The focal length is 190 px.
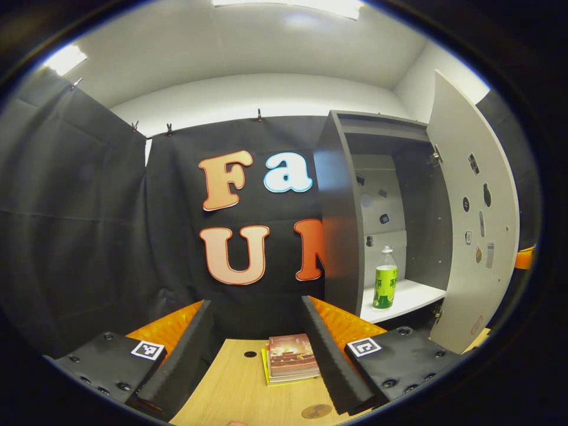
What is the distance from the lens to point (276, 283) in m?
0.830

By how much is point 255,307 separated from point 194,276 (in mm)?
362

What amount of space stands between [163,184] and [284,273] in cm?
83.4

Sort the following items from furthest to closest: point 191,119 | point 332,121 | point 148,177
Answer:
point 191,119, point 148,177, point 332,121

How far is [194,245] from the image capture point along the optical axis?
2.841 feet

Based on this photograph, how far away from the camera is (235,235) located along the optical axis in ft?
2.851

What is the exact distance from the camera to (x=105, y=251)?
473 mm

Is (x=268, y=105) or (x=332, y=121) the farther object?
(x=268, y=105)

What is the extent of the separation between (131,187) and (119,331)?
787 mm

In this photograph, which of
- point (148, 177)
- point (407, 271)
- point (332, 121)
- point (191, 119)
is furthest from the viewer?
point (191, 119)

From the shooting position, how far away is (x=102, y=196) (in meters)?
0.499

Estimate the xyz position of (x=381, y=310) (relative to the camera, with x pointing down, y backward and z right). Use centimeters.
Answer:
(31.3, -42.7, 29.8)

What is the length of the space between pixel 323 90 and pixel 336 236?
1351mm

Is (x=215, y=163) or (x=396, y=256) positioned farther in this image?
(x=215, y=163)

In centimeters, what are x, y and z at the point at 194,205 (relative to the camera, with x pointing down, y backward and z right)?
(-4.8, -89.1, -45.4)

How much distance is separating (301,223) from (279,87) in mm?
1182

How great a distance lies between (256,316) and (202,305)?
84.5cm

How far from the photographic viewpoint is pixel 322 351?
0.079 metres

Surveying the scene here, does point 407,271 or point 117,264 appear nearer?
point 117,264

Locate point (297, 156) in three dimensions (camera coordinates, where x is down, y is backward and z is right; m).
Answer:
(-0.327, -0.931, 0.078)

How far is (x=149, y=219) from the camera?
31.84 inches

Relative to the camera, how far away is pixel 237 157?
3.070 ft

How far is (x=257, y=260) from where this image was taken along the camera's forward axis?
0.848 metres
